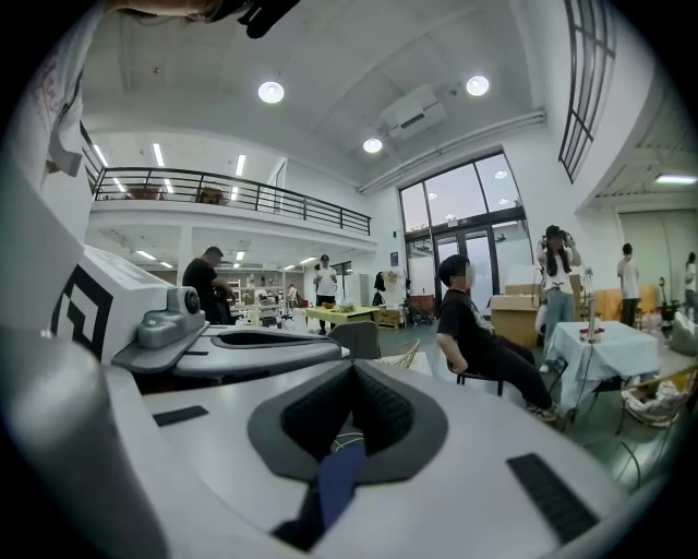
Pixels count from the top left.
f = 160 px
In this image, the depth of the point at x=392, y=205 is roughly 17.1 ft.
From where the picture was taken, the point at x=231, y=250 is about 13.7 ft away.
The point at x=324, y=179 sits 16.1 ft from the camera.
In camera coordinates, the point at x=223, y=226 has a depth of 8.9 ft.
